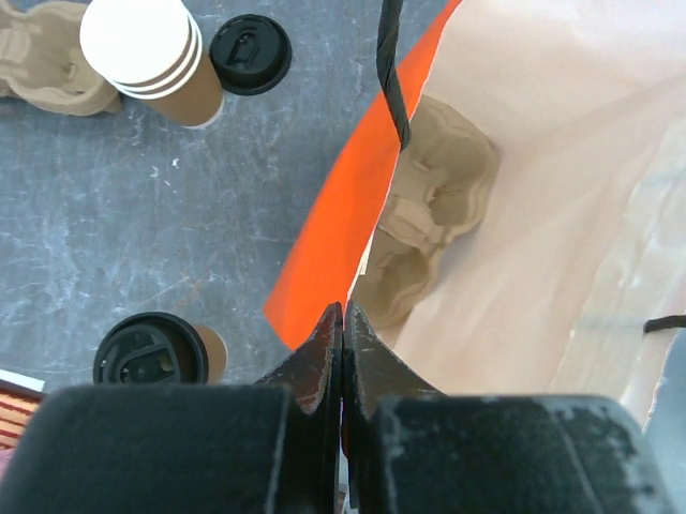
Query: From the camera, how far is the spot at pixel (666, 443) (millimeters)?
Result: around 367 millimeters
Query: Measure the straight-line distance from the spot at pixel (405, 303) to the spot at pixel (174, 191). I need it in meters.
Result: around 0.268 meters
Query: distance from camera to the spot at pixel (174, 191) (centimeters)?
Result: around 43.5 centimeters
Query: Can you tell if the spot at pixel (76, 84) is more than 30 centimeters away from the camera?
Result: yep
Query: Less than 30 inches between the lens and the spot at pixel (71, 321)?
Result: yep
